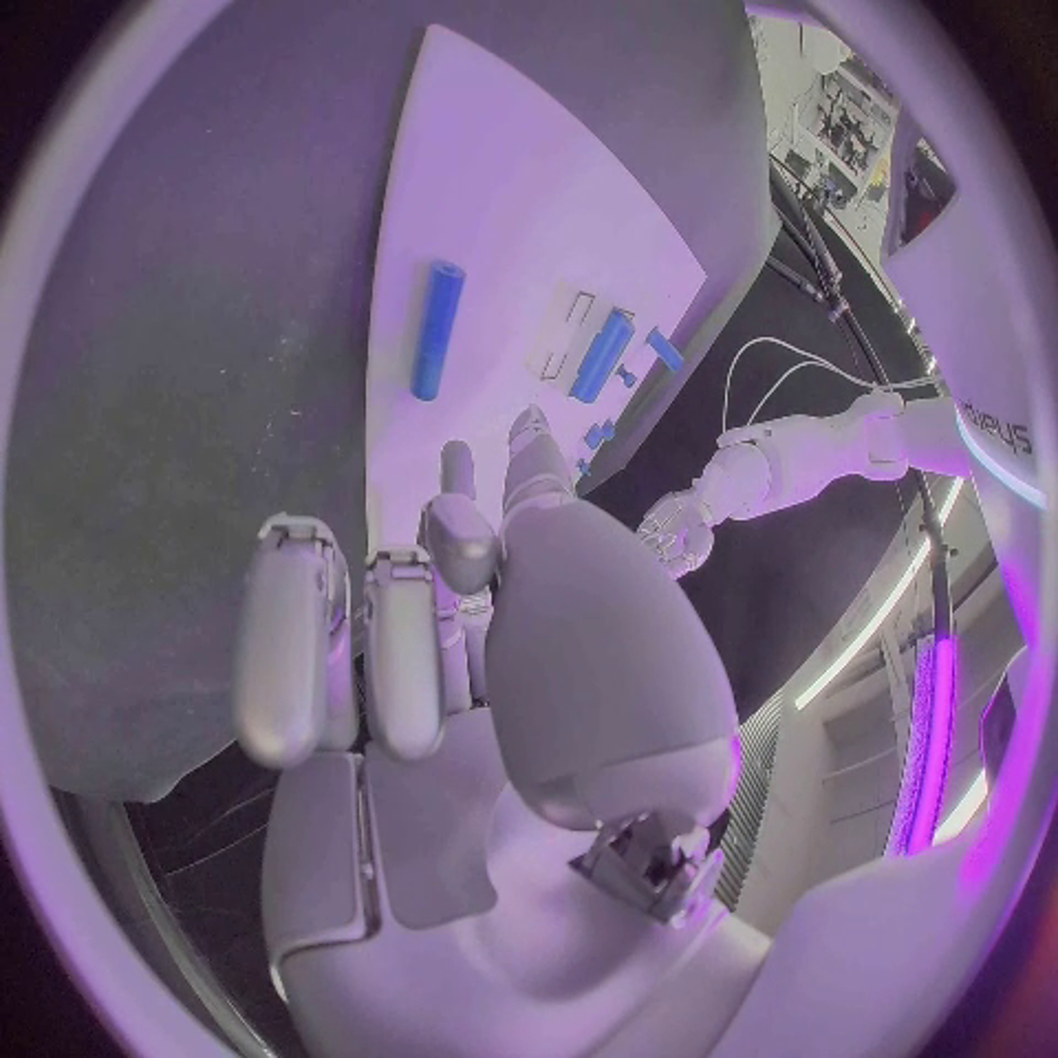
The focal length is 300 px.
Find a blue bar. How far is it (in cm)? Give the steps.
Location: (607, 347)
Edge pixels: (578, 400), (625, 315)
Apparent size = sqrt((625 - 578)^2 + (400 - 315)^2) = 97 px
Physical size ≈ 6.2 cm
Depth = focal length * physical size / apparent size = 300 * 6.2 / 97 = 19.2 cm
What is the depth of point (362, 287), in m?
0.091
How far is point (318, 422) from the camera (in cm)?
11.6
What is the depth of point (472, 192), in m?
0.086
